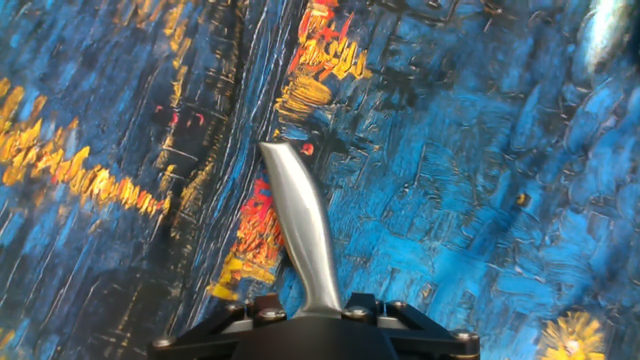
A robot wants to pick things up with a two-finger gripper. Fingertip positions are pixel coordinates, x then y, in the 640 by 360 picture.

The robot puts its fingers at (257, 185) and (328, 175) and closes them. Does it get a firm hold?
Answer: Yes

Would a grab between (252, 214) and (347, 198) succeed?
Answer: Yes

